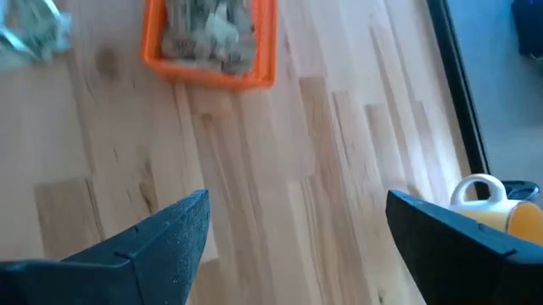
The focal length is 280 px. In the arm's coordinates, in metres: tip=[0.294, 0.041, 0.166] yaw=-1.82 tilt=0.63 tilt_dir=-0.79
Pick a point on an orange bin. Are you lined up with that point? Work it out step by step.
Orange bin: at (176, 71)
Spot straight below the gripper: (221, 200)
Gap right in the picture ≈ -0.051 m
Gap up in the picture ≈ 0.108 m
Picture right, in the arm's axes = (cos(yaw), sin(yaw)) = (cos(-1.82), sin(-1.82)) = (-0.247, -0.969)
Picture up, in the arm's axes = (-sin(yaw), cos(yaw)) = (0.969, -0.247)
Move = gap right × picture right + gap up × picture up = -0.051 × (-0.247, -0.969) + 0.108 × (0.969, -0.247) = (0.117, 0.023) m
Goal = tip + move = (0.294, 0.041) + (0.117, 0.023) = (0.411, 0.064) m
Length of the move = √(0.117² + 0.023²) = 0.119 m
Lined up (within 0.02 m)? 0.119 ≥ 0.02, so no
